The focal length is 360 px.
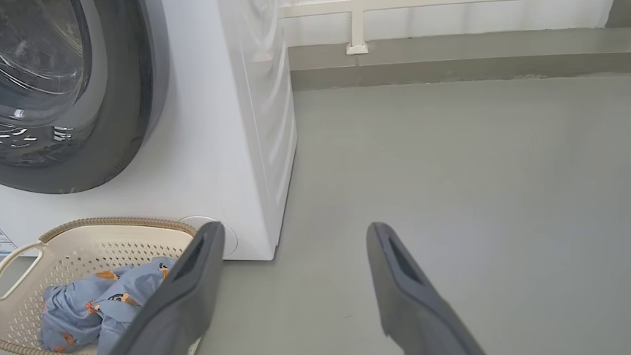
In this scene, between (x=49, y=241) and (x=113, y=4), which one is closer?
(x=113, y=4)

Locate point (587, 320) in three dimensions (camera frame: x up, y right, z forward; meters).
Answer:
(-0.193, 0.368, 0.513)

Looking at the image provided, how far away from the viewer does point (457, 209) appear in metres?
0.700

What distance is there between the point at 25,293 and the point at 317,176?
565 millimetres

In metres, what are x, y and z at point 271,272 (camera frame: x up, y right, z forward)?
(-0.161, -0.074, 0.610)

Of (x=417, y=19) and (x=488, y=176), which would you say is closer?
(x=488, y=176)

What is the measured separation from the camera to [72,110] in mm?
437

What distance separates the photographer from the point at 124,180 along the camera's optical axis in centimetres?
51.0

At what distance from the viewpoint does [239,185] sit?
1.651ft

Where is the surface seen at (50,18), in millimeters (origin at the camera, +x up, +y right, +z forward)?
(203, -338, 424)

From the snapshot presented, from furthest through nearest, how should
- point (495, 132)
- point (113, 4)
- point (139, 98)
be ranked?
point (495, 132) > point (139, 98) > point (113, 4)

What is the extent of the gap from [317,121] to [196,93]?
61.9cm

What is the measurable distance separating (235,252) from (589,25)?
1.383 metres

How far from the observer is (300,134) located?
3.184ft

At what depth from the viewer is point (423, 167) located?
0.816 metres

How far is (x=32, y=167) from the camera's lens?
462 mm

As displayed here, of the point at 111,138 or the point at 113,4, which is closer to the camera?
the point at 113,4

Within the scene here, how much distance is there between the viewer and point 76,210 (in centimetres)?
55.4

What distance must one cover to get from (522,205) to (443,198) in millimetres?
135

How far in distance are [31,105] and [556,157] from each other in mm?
976

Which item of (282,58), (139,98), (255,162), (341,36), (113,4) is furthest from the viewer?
(341,36)

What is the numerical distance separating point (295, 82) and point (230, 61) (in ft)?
2.569

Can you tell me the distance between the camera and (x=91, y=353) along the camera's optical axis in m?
0.486
